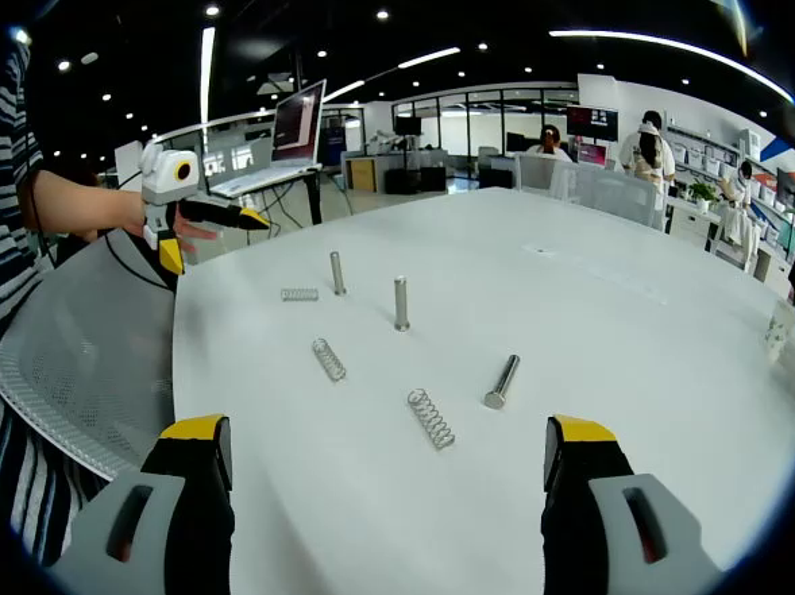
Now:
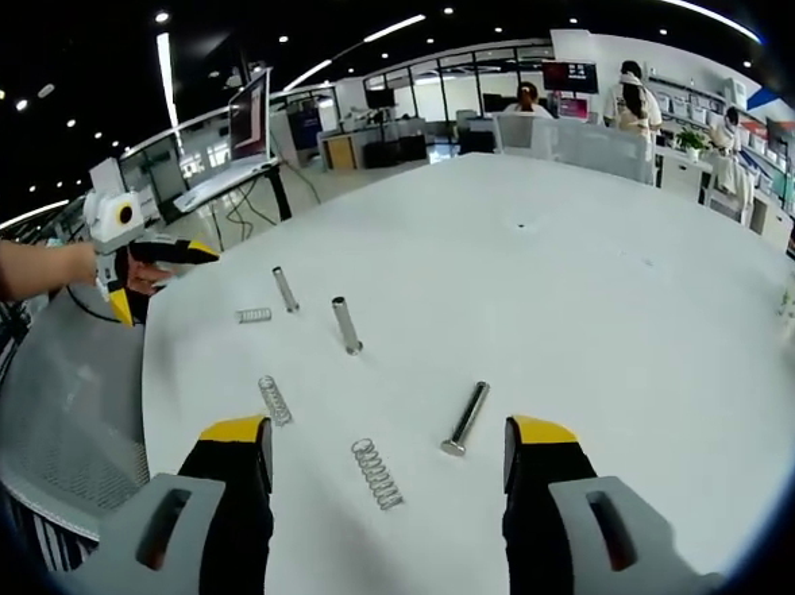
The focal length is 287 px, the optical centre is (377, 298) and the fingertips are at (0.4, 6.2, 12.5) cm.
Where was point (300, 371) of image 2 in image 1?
[351, 340]
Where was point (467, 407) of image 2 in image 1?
[503, 371]
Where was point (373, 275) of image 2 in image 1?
[414, 272]
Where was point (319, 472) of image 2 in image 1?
[378, 417]
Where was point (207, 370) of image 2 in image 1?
[251, 335]
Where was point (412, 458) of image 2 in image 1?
[459, 408]
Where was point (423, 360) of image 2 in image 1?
[463, 338]
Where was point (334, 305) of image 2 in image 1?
[395, 285]
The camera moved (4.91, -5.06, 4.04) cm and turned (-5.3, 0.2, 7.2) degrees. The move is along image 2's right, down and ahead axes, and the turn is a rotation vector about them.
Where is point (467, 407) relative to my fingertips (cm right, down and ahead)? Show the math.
Same point in image 1: (503, 371)
Lens distortion: small
Without the rotation = (503, 371) rotated by (5.3, -0.2, -7.2) degrees = (506, 327)
Parallax in y = 327 − 407 = -80 px
Pixels from centre = 327 − 298 = 29 px
Depth = (focal length × move down − pixels from centre × move ahead) ÷ parallax = (287 × (-5.06) − 29 × 4.04) ÷ (-80) = (-1452.22 − 117.16) ÷ (-80) = -1569.38 ÷ (-80) = 19.6 cm
Right of the camera ≈ 6.8 cm
Down from the camera ≈ 8.2 cm
From the fingertips = (right, down, depth) − fingertips = (6.8, 8.2, 19.6) − (0.4, 6.2, 12.5) = (6.4, 2.0, 7.1) cm
Between the fingers? no
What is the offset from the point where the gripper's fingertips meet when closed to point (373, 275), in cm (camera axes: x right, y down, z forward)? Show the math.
Same point in image 1: (414, 272)
Lens distortion: small
Without the rotation = (414, 272) rotated by (5.3, -0.2, -7.2) degrees = (408, 241)
Parallax in x = 408 − 373 = 35 px
Pixels from centre = 408 − 377 = 31 px
Depth = (focal length × move right − pixels from centre × move ahead) ÷ parallax = (287 × 4.91 − 31 × 4.04) ÷ 35 = (1409.17 − 125.24) ÷ 35 = 1283.93 ÷ 35 = 36.7 cm
Right of the camera = (x − centre x) × depth ÷ focal length = (373 − 377) × 36.7 ÷ 287 = -0.5 cm
Down from the camera = (y − centre y) × depth ÷ focal length = (275 − 298) × 36.7 ÷ 287 = -2.9 cm
From the fingertips = (right, down, depth) − fingertips = (-0.5, -2.9, 36.7) − (0.4, 6.2, 12.5) = (-0.9, -9.1, 24.2) cm
Between the fingers? no
